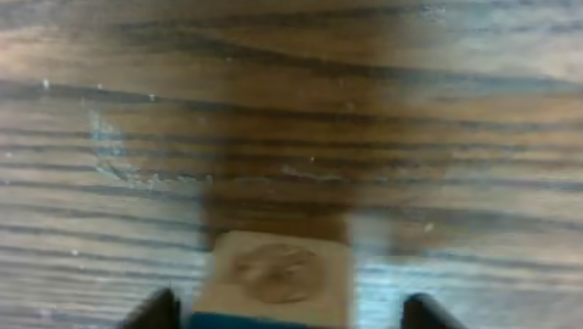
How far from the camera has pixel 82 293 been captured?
0.121 meters

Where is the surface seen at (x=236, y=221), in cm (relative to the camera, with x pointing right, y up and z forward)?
(-1.3, -1.3, 11.0)

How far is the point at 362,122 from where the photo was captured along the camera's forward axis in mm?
99

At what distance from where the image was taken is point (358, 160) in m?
0.102

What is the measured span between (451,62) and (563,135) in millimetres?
29

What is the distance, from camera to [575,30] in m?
0.088

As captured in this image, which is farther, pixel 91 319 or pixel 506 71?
pixel 91 319

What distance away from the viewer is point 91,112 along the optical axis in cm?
10.4

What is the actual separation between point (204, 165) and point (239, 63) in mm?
25

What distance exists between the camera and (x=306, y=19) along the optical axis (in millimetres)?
93

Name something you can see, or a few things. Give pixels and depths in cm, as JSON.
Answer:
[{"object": "tower", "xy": [276, 306], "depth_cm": 8.9}]

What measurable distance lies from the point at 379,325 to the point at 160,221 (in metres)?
0.059

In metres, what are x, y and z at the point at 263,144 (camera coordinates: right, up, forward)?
(-0.006, 0.005, 0.103)

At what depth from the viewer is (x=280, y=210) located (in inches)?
4.24

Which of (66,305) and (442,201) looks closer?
(442,201)

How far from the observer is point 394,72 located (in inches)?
3.72

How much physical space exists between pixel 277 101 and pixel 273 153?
0.012m
